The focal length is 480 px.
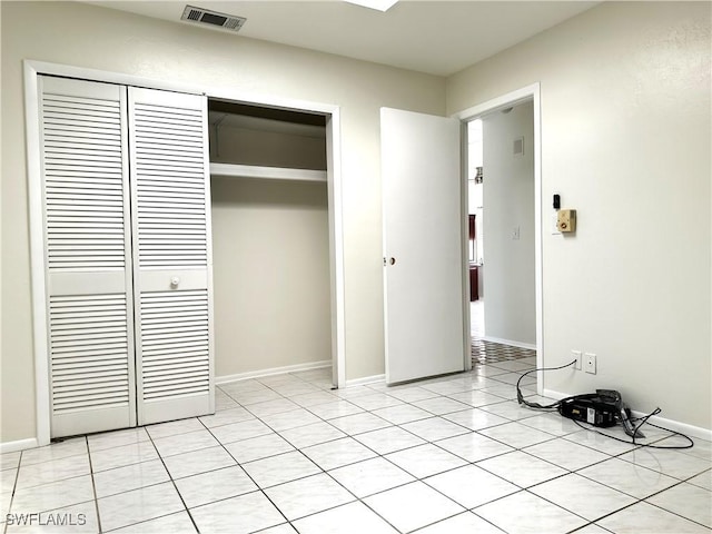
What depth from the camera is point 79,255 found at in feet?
9.44

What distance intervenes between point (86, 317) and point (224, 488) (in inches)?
56.4

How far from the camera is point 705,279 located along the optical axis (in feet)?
8.41

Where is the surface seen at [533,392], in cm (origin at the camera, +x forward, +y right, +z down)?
(360, 132, 93)

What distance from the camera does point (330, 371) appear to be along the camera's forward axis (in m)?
4.45

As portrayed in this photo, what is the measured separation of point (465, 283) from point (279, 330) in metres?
1.74

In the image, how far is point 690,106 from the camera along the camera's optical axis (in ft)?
8.58

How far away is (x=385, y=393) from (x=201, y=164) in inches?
83.6

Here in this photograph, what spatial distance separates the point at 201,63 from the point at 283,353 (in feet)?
8.16

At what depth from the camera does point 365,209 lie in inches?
155

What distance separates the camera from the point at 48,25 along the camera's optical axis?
9.17 ft

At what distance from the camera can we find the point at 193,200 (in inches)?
126

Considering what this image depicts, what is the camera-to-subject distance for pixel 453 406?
3316 millimetres

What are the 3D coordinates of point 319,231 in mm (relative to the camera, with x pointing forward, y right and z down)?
(4629, -347, -336)

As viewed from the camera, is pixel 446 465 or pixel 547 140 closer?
pixel 446 465

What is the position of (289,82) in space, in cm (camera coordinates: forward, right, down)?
(360, -49, -137)

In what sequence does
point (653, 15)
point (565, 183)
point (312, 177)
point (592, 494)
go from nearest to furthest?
point (592, 494), point (653, 15), point (565, 183), point (312, 177)

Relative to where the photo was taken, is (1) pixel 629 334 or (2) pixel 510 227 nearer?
(1) pixel 629 334

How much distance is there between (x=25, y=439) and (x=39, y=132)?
1746 mm

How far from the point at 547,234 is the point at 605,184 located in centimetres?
53

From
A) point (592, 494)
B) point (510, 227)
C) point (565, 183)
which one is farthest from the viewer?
point (510, 227)

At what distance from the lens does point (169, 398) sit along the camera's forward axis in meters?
3.13

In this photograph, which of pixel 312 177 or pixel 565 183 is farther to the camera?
pixel 312 177
